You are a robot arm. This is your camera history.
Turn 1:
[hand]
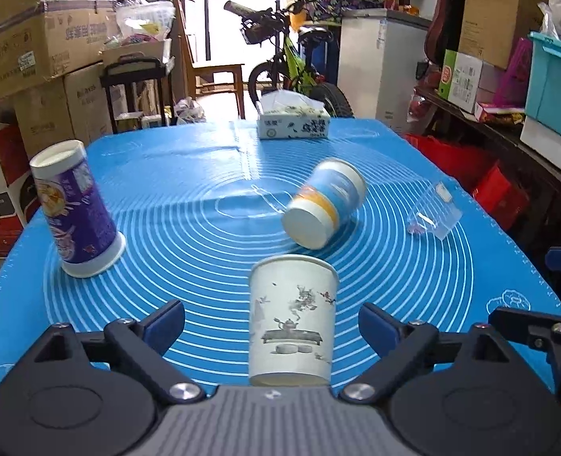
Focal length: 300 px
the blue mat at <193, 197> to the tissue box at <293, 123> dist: 25.3 cm
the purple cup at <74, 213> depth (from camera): 22.5 cm
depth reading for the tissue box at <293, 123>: 52.7 cm
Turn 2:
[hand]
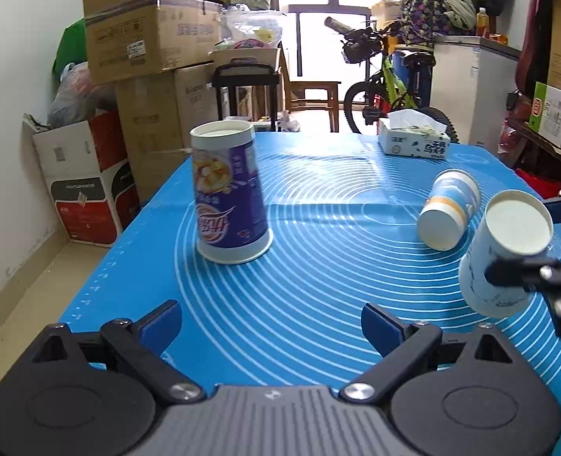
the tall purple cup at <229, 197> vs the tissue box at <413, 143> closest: the tall purple cup
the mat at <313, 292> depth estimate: 25.4 cm
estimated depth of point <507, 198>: 17.8 cm
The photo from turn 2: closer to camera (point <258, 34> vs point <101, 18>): point <101, 18>
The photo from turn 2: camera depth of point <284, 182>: 43.3 cm
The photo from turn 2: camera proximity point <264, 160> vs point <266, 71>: point <264, 160>
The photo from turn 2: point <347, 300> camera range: 24.4 cm
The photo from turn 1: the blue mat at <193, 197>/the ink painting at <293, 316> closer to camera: the ink painting
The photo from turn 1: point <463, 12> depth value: 78.1 cm
